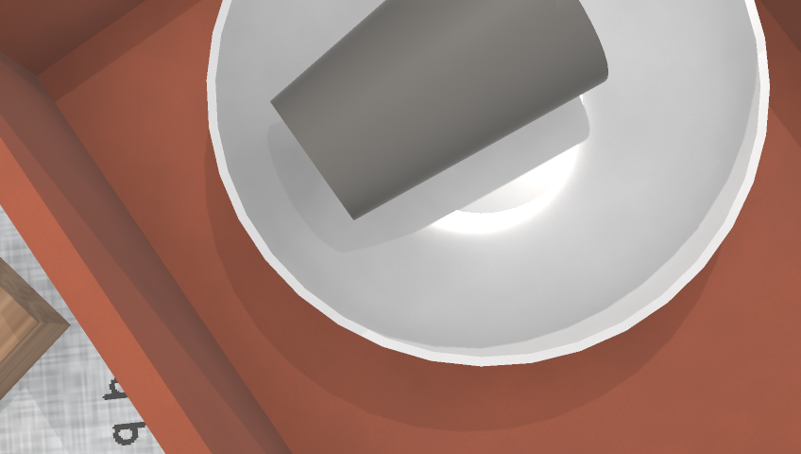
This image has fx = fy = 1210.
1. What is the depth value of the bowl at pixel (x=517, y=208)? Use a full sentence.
The bowl at pixel (x=517, y=208) sits 44.3 cm from the camera.
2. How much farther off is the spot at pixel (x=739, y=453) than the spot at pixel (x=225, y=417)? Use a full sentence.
With the spot at pixel (x=225, y=417) set to zero depth, the spot at pixel (x=739, y=453) sits at 6.1 cm.
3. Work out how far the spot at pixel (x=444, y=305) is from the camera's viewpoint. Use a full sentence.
Measured from the camera, the spot at pixel (x=444, y=305) is 42.3 cm away.
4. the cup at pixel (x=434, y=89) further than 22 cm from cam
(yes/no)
yes
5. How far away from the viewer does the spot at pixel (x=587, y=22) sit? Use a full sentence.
The scene depth at the spot at pixel (x=587, y=22) is 38.4 cm.
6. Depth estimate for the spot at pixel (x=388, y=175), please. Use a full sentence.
Seen from the camera, the spot at pixel (x=388, y=175) lies at a depth of 39.5 cm.
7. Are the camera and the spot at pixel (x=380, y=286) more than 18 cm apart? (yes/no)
yes
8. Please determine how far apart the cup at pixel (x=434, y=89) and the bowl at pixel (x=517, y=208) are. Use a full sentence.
The segment joining the cup at pixel (x=434, y=89) and the bowl at pixel (x=517, y=208) has a length of 7.6 cm.
